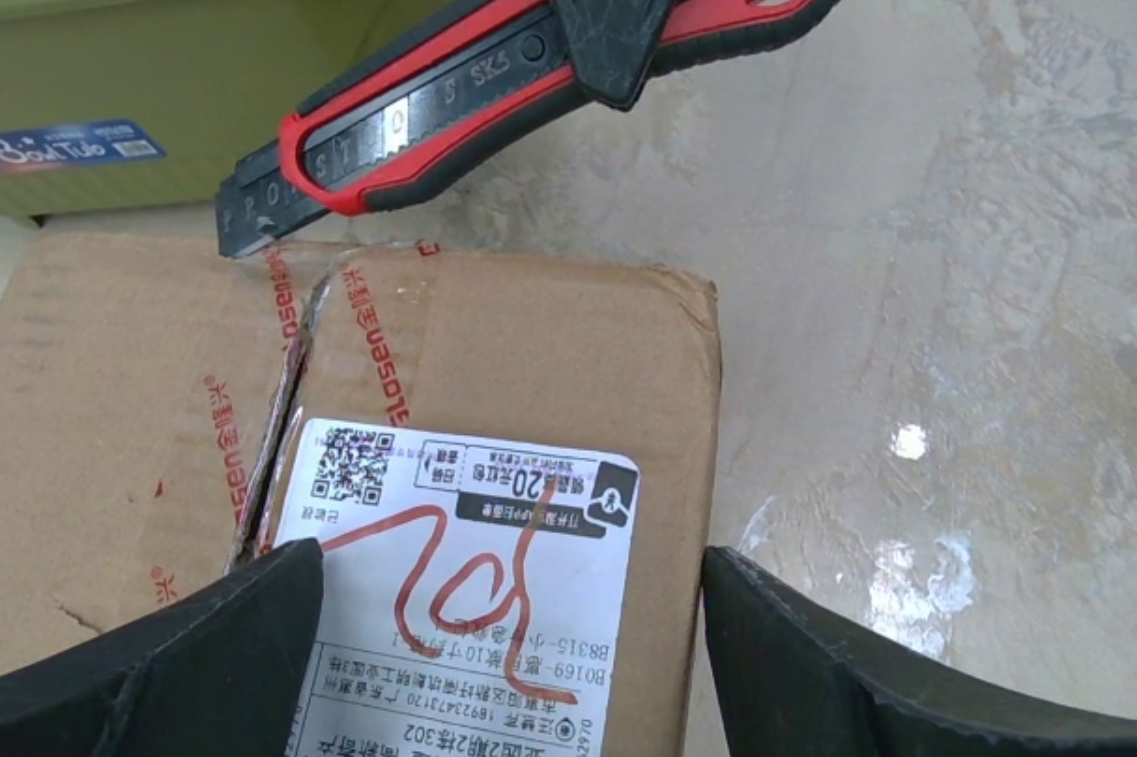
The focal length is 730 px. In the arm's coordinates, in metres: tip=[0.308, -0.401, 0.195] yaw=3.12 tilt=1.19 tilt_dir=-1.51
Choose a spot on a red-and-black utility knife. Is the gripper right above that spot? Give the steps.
Red-and-black utility knife: at (511, 57)
Going straight down, the gripper lands at: (510, 561)
Error right in the image ≈ 0.004 m
Error up in the image ≈ 0.106 m
Image right, in the arm's axes = (cos(yaw), sin(yaw)) = (cos(3.12), sin(3.12)) = (-1.000, 0.022)
Image up, in the arm's axes = (-sin(yaw), cos(yaw)) = (-0.022, -1.000)
Move = error right * image right + error up * image up = 0.004 * (-1.000, 0.022) + 0.106 * (-0.022, -1.000) = (-0.006, -0.106) m
Target = tip + move = (0.308, -0.401) + (-0.006, -0.106) = (0.302, -0.507) m
Length of the move = sqrt((-0.006)^2 + (-0.106)^2) = 0.106 m
Lined up (within 0.02 m)? 0.106 >= 0.02, so no
